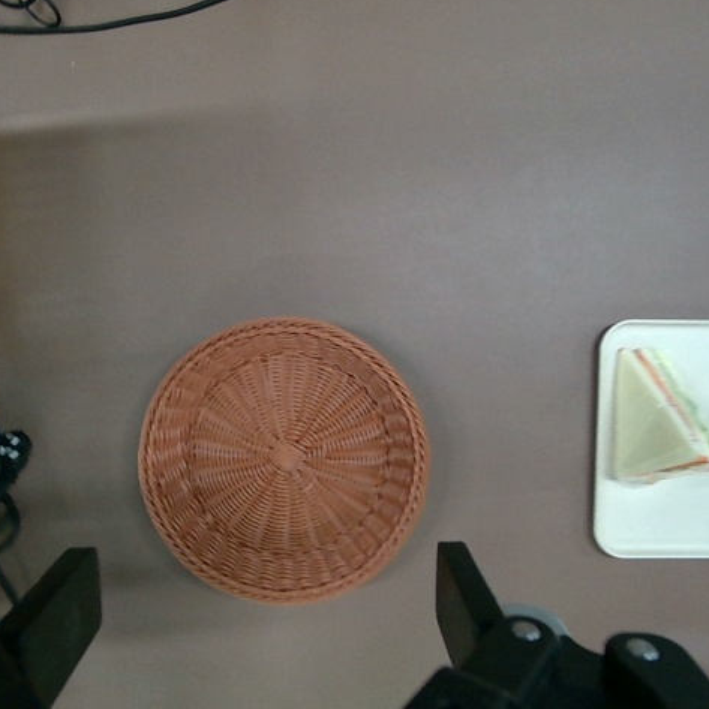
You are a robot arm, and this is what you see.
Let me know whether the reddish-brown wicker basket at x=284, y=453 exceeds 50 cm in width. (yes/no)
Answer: No.
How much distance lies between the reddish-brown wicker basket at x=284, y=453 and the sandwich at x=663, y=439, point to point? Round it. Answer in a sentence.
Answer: Between the reddish-brown wicker basket at x=284, y=453 and the sandwich at x=663, y=439, the distance is 39 cm.
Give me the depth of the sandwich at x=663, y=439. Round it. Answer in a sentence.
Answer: Looking through the camera, the sandwich at x=663, y=439 is about 57 cm away.
